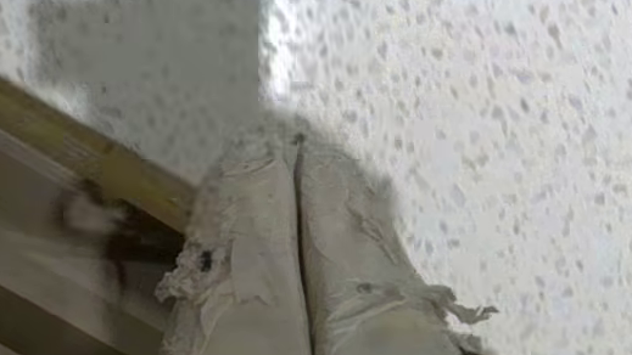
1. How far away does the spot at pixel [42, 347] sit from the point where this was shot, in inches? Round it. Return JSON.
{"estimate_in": 29}
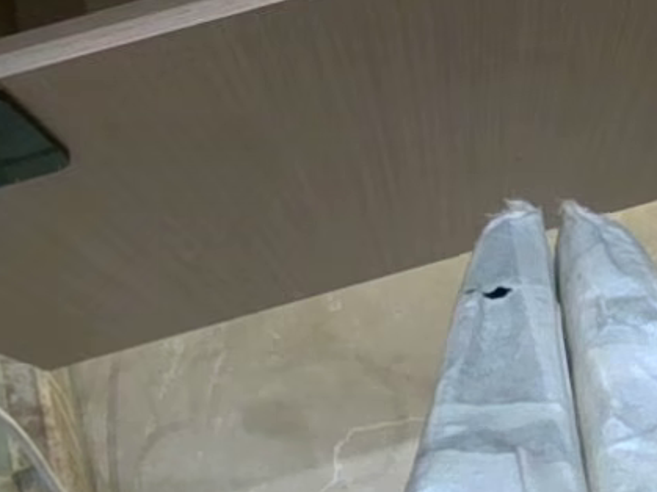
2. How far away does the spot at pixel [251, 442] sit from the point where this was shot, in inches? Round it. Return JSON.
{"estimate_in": 26}
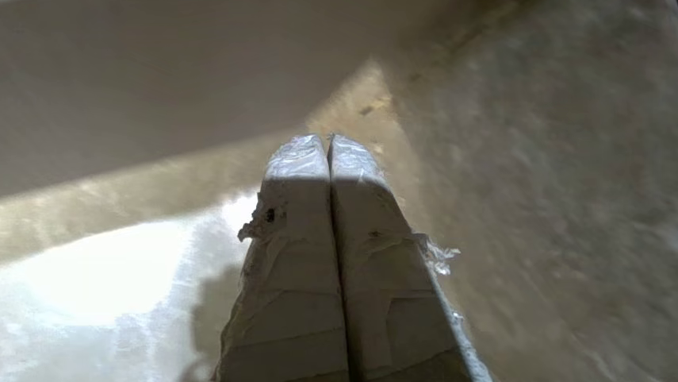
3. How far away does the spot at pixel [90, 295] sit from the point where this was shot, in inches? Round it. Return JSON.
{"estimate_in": 19}
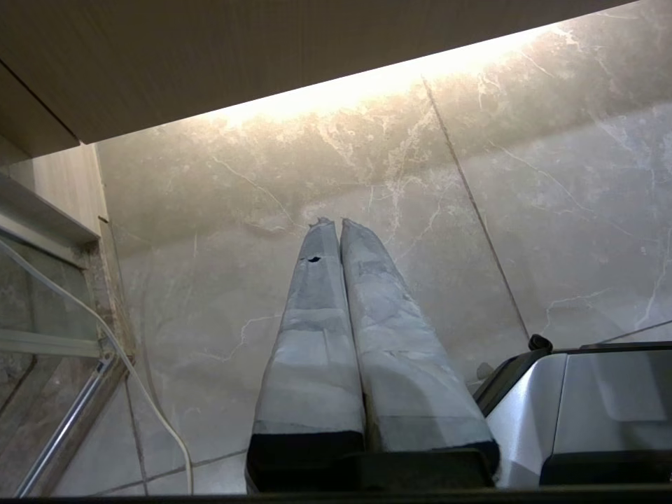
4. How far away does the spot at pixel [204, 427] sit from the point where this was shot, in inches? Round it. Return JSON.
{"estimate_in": 23}
